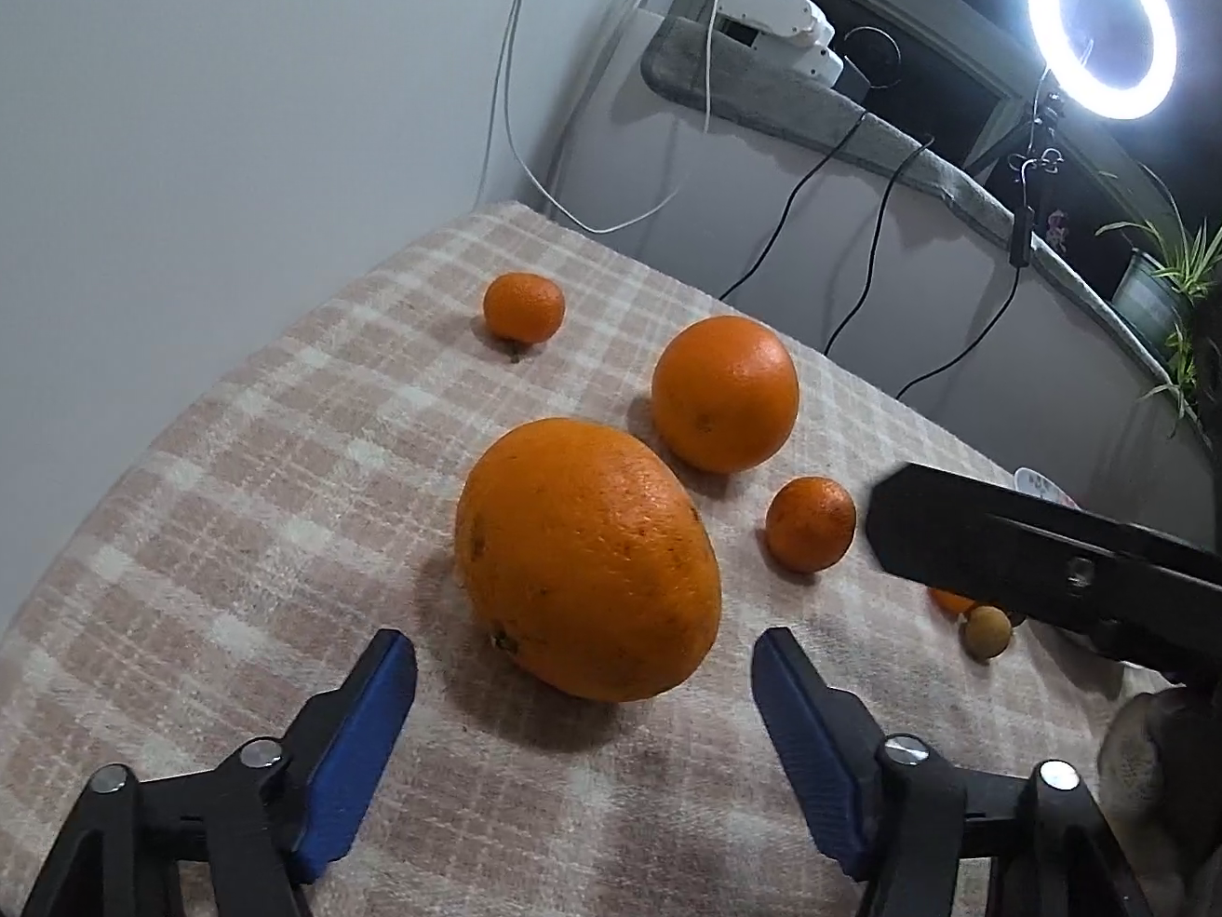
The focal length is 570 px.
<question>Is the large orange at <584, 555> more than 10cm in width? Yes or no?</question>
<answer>no</answer>
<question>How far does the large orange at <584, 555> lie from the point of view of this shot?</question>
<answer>About 11cm from the camera.</answer>
